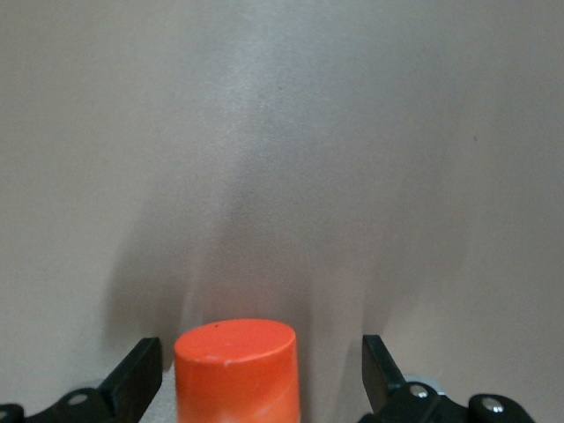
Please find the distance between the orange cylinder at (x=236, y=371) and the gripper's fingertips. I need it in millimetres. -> 51 mm
